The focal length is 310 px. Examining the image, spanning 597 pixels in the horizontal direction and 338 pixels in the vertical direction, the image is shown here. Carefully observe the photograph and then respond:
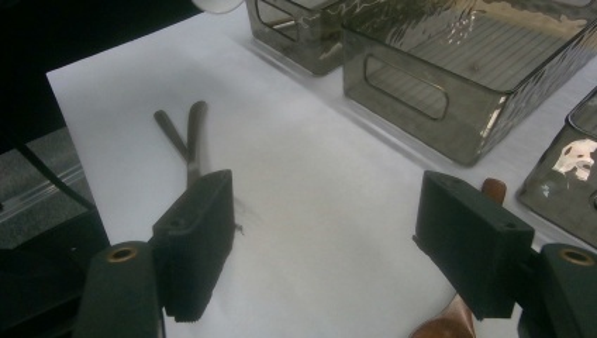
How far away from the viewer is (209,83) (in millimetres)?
374

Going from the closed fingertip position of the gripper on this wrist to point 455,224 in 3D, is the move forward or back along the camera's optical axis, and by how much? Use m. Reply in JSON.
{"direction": "back", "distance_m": 0.032}

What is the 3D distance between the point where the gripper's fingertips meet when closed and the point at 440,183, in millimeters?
40

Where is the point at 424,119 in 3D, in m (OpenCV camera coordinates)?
(0.105, -0.042, 0.255)

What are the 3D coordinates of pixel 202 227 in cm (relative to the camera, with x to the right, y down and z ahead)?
(-2.3, 1.4, 7.3)

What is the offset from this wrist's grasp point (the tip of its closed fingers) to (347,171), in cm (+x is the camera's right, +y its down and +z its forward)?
(3.4, -0.5, 15.3)

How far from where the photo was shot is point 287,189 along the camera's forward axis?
0.26 m

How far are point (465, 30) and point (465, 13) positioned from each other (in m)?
0.04

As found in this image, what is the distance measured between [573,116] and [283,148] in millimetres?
209

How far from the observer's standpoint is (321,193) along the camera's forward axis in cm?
25.4

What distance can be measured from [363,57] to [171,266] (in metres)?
0.25

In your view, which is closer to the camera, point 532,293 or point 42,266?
point 532,293

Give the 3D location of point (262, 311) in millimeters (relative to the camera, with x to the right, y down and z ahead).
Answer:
(-23, 93, 200)

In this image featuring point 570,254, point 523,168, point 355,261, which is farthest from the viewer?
point 523,168

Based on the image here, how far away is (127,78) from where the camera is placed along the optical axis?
1.317ft

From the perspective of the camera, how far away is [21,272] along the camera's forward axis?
9.74 inches

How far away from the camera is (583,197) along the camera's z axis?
7.32 inches

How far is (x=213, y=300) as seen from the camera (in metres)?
0.21

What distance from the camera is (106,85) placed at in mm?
397

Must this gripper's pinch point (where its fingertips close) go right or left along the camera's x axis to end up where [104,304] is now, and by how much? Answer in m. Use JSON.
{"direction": "left", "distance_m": 0.042}

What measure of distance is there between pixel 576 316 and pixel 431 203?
44 millimetres

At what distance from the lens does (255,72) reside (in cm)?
37.8

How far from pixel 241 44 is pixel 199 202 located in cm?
39.5

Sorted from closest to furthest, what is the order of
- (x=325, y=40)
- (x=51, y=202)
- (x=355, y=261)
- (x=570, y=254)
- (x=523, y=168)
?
(x=570, y=254) < (x=355, y=261) < (x=523, y=168) < (x=325, y=40) < (x=51, y=202)

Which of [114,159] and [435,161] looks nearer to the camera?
[435,161]

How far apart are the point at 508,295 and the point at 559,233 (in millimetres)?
192

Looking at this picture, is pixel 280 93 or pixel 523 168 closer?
pixel 523 168
